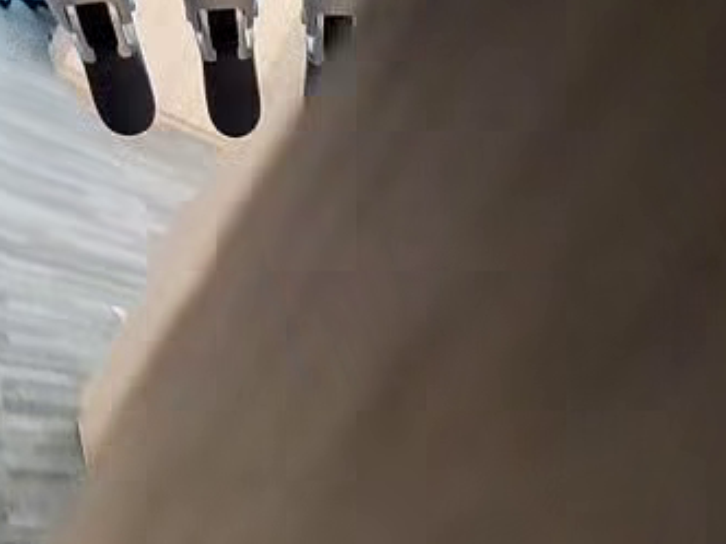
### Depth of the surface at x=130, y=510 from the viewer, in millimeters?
55

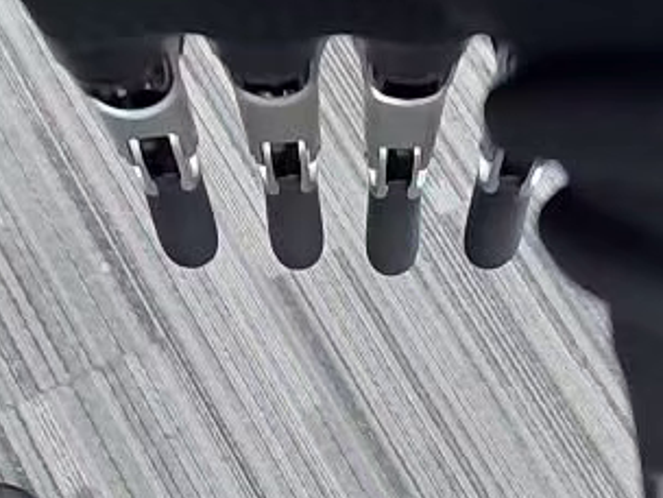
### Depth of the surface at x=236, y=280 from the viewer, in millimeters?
601

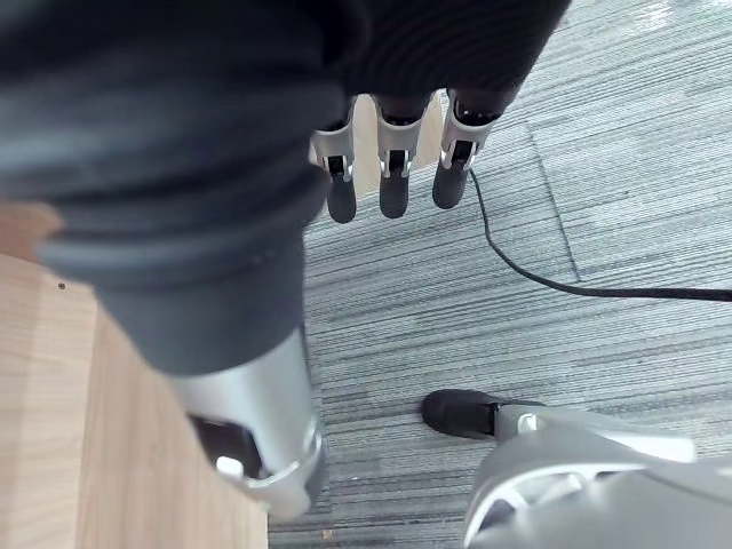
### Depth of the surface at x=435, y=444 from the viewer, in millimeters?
523

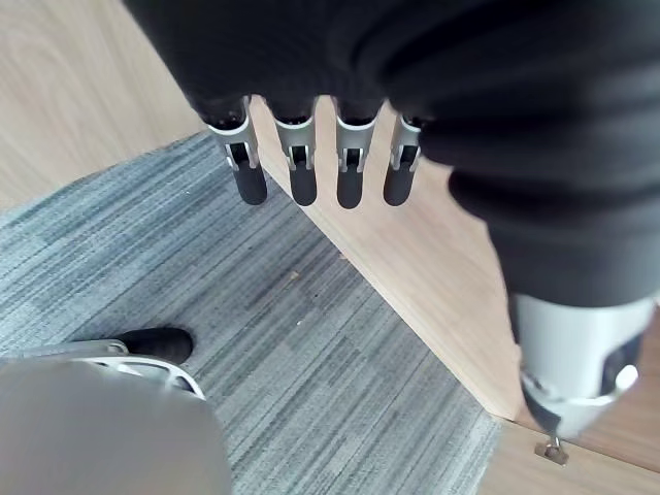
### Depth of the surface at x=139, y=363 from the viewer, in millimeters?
192

